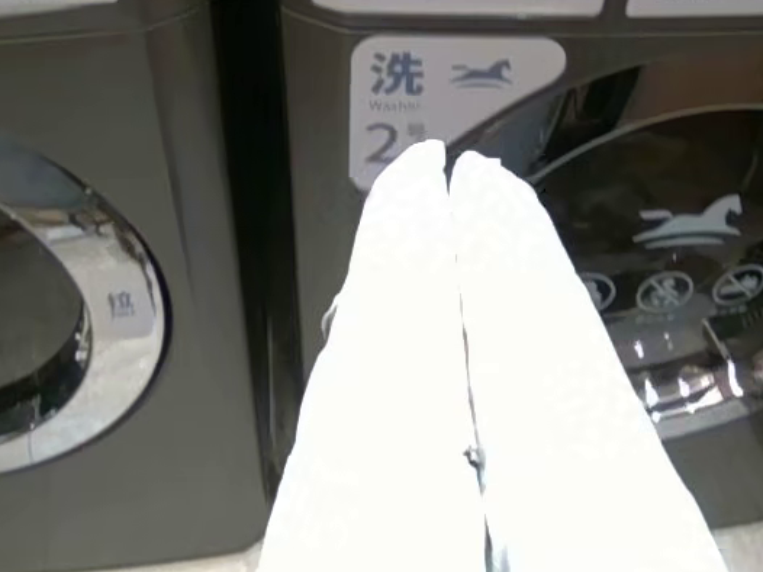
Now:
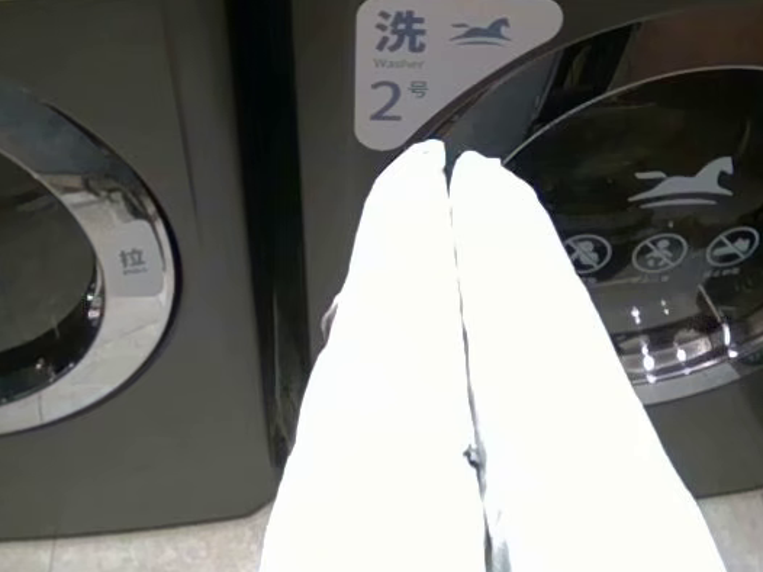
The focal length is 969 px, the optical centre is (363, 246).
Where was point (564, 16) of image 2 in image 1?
[568, 58]
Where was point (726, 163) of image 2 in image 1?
[733, 201]
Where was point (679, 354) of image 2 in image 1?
[683, 389]
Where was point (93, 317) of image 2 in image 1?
[81, 358]
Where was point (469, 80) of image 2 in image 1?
[468, 122]
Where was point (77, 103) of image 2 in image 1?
[60, 147]
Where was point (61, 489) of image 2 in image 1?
[50, 528]
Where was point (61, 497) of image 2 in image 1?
[50, 535]
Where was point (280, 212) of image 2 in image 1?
[273, 250]
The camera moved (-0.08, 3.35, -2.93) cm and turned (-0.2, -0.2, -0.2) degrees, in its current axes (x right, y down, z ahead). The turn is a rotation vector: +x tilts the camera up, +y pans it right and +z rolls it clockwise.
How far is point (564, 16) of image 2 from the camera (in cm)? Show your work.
Match in image 1: (568, 58)
Lens distortion: small
Corrected for the turn = (568, 58) rotated by (0.2, 0.2, 0.2) degrees = (572, 55)
Parallax in y = 55 - 16 = 39 px
Pixels from centre = 55 - 246 = -191 px
Depth = (focal length * move down - pixels from centre * move ahead) / parallax = (969 * 3.35 - (-191) * (-2.93)) / 39 = (3246.15 - 559.63) / 39 = 2686.52 / 39 = 68.9 cm
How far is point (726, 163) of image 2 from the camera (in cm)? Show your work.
Match in image 1: (733, 201)
Lens distortion: small
Corrected for the turn = (733, 201) rotated by (0.2, 0.2, 0.2) degrees = (737, 199)
Parallax in y = 199 - 163 = 36 px
Pixels from centre = 199 - 246 = -47 px
Depth = (focal length * move down - pixels from centre * move ahead) / parallax = (969 * 3.35 - (-47) * (-2.93)) / 36 = (3246.15 - 137.71) / 36 = 3108.44 / 36 = 86.3 cm
